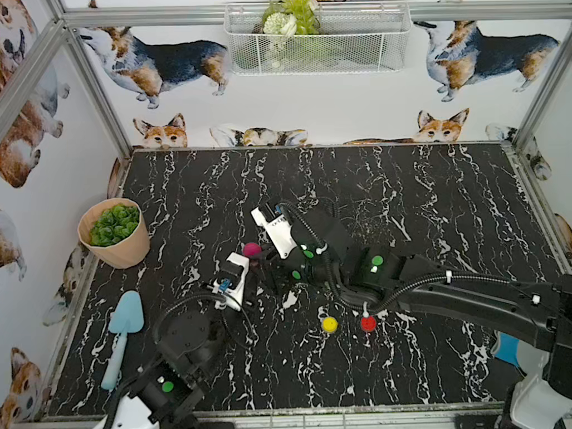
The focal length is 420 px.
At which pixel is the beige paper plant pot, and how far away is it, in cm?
(122, 253), 90.5 cm
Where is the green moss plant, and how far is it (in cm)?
(116, 222), 92.7 cm
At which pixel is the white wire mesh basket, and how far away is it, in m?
(373, 35), 0.863 m
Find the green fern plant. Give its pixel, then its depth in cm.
(295, 13), 84.0 cm
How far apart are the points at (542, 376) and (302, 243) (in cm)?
34.0
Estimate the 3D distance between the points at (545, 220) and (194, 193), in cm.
94.7
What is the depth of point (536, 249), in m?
1.019
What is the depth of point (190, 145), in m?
1.281
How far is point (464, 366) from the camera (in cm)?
84.2
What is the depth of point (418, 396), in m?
0.807
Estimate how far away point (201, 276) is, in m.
0.975
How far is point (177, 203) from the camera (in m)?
1.119
